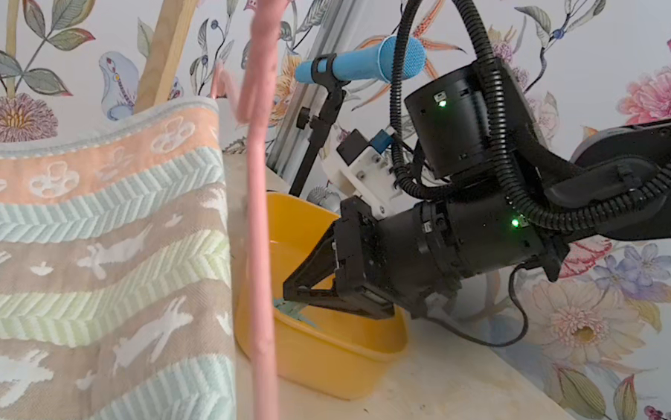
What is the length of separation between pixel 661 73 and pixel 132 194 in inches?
24.91

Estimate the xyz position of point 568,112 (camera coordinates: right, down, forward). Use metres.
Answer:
(0.297, -0.120, 0.694)

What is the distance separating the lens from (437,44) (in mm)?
780

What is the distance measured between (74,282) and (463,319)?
643 mm

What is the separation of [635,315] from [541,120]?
255 mm

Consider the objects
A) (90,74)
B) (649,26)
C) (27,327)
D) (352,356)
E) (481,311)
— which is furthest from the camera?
(481,311)

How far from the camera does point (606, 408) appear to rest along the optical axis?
2.284 feet

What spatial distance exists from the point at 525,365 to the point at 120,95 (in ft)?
2.131

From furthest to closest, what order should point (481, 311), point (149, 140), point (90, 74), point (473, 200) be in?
point (481, 311), point (90, 74), point (473, 200), point (149, 140)

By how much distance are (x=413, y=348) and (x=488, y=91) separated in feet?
1.163

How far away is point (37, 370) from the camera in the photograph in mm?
207

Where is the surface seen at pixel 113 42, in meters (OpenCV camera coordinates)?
(-0.268, -0.188, 0.567)

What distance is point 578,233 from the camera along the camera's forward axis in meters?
0.300

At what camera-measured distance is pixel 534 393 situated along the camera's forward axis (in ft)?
2.114

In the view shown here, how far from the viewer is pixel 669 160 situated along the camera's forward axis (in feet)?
0.922

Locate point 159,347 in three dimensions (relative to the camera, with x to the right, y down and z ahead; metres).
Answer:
(-0.072, 0.052, 0.197)

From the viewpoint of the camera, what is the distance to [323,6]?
0.823 m

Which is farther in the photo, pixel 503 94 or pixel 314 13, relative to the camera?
pixel 314 13

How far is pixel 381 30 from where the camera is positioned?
827mm

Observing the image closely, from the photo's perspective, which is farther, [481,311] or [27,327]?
[481,311]

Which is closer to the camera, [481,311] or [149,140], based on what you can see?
[149,140]

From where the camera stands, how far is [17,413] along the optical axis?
0.632ft

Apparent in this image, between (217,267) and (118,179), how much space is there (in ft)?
0.335
